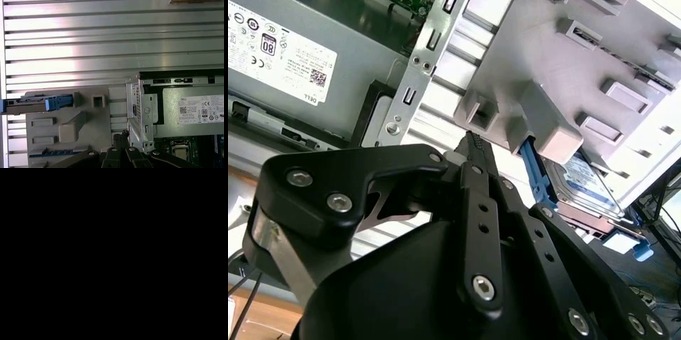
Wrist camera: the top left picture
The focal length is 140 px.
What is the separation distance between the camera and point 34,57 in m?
0.37

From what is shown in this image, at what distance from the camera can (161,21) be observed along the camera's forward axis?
0.38m

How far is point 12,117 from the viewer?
362mm

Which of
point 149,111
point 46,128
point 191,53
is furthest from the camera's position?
point 191,53

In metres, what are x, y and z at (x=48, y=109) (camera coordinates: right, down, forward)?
(-0.094, 0.035, 0.202)

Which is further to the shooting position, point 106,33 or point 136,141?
point 106,33

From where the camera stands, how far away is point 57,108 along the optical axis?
23.7 cm

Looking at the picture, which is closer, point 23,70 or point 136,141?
point 136,141

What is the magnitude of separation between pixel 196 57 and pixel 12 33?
504 millimetres

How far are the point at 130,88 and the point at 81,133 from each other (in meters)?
0.17

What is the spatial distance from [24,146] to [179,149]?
400mm

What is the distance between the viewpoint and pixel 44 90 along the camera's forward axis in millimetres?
362

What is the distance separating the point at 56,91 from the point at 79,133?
4.88 inches

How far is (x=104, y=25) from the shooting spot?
14.70 inches

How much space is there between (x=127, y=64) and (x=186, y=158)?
0.936 feet

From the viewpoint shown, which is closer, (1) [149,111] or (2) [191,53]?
(1) [149,111]

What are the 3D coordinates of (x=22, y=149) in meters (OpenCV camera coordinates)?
(-0.234, 0.167, 0.359)

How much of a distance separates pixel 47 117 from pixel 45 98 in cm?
16.7

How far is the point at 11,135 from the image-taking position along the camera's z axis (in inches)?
14.19

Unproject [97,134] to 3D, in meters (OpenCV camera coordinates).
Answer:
(-0.037, 0.128, 0.360)

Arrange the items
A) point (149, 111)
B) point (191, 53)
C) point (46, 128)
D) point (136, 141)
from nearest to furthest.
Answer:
1. point (149, 111)
2. point (136, 141)
3. point (46, 128)
4. point (191, 53)

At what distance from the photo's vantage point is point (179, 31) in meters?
0.38

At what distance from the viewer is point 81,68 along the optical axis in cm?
37.0
